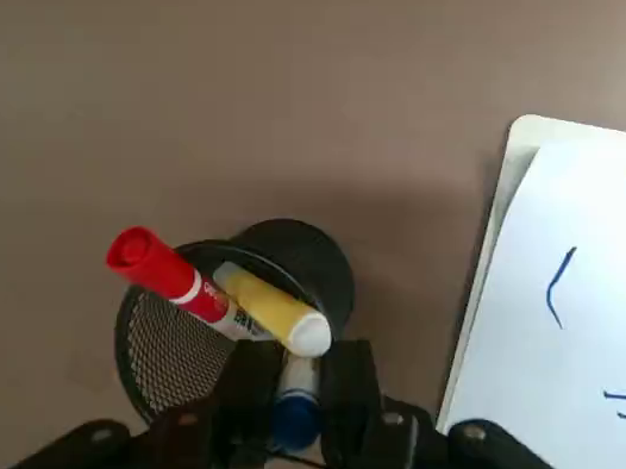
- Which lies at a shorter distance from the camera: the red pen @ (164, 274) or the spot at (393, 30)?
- The red pen @ (164, 274)
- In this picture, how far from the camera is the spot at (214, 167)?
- Around 269 mm
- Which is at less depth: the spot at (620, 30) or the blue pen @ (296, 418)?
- The blue pen @ (296, 418)
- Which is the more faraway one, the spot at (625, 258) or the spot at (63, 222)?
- The spot at (63, 222)
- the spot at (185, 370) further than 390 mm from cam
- No
